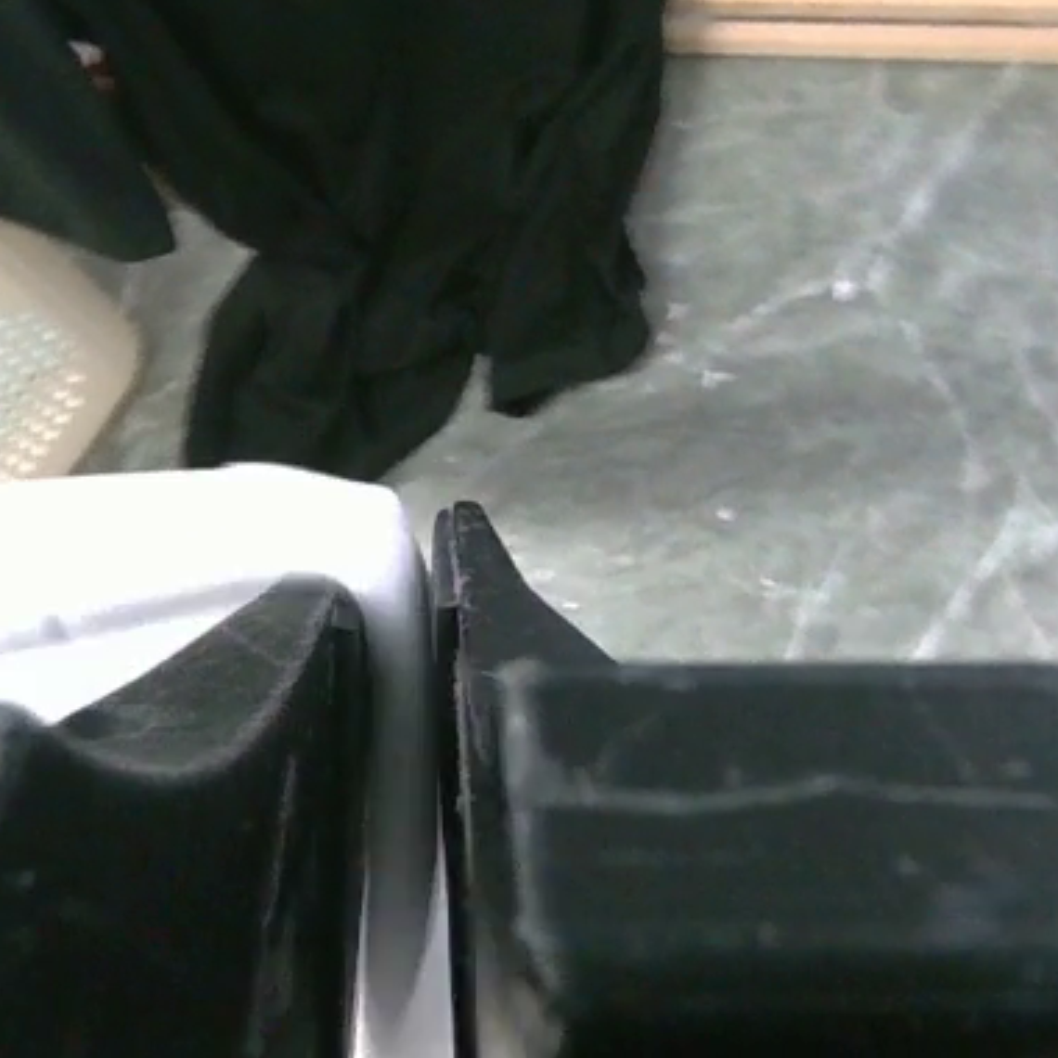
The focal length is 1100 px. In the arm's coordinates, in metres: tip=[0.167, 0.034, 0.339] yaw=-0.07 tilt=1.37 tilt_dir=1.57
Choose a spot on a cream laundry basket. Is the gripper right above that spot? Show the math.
Cream laundry basket: pixel (26, 371)
Where the gripper would land: (734, 798)
Gap right in the picture ≈ -0.315 m
Gap up in the picture ≈ 0.202 m
Picture right, in the arm's axes = (cos(yaw), sin(yaw)) = (cos(-0.07), sin(-0.07)) = (0.998, -0.070)
Picture up, in the arm's axes = (-sin(yaw), cos(yaw)) = (0.070, 0.998)
Move = gap right · picture right + gap up · picture up = -0.315 · (0.998, -0.070) + 0.202 · (0.070, 0.998) = (-0.300, 0.224) m
Goal = tip + move = (0.167, 0.034) + (-0.300, 0.224) = (-0.133, 0.258) m
Length of the move = √((-0.300)² + 0.224²) = 0.374 m
Lined up (within 0.02 m)? 0.374 ≥ 0.02, so no
